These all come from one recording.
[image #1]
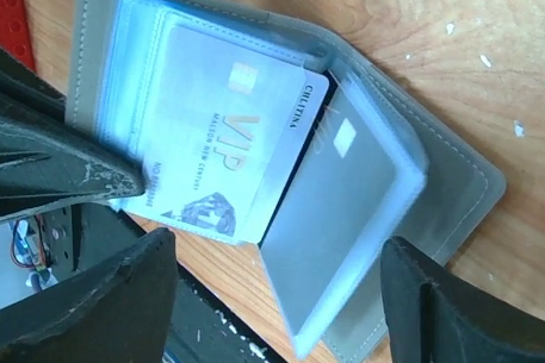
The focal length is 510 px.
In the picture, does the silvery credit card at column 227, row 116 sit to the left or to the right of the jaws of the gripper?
left
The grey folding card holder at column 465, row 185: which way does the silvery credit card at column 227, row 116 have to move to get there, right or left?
right
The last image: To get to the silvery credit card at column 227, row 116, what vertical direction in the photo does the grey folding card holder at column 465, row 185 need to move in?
up
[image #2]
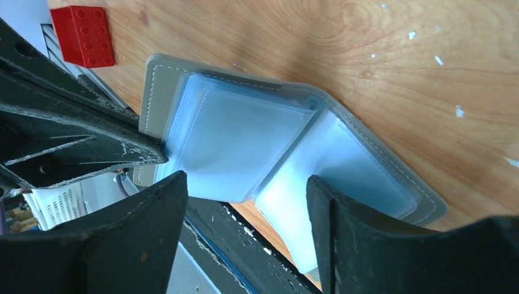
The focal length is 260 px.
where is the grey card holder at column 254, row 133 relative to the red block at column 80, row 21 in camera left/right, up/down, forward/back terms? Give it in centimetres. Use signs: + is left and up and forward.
[-18.9, -12.7, -14.8]
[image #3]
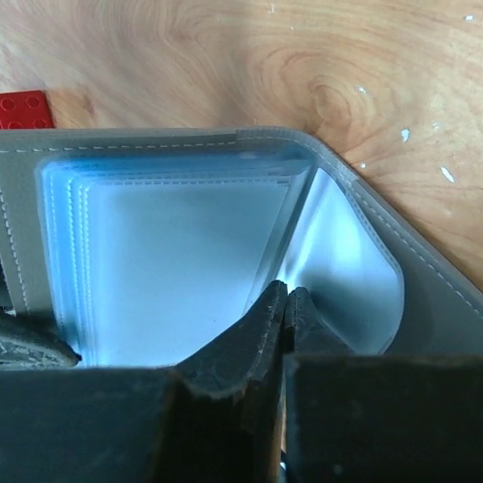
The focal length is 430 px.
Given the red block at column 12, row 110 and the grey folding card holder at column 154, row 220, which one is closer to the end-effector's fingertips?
grey folding card holder
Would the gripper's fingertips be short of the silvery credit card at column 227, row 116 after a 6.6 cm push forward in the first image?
No
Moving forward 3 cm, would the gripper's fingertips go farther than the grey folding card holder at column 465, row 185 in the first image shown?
Yes
